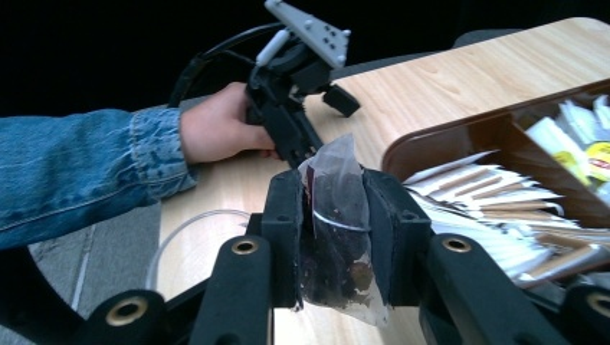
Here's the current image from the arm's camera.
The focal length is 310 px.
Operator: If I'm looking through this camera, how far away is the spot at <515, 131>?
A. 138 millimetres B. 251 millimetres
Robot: B
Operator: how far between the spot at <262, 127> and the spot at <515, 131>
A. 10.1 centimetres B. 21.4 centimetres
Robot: B
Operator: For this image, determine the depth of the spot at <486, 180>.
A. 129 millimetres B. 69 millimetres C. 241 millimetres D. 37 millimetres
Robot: C
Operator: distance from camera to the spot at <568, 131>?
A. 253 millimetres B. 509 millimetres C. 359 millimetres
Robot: A
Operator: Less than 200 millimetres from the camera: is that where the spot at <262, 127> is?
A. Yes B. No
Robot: B
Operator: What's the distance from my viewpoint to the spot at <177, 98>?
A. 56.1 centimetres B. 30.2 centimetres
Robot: B
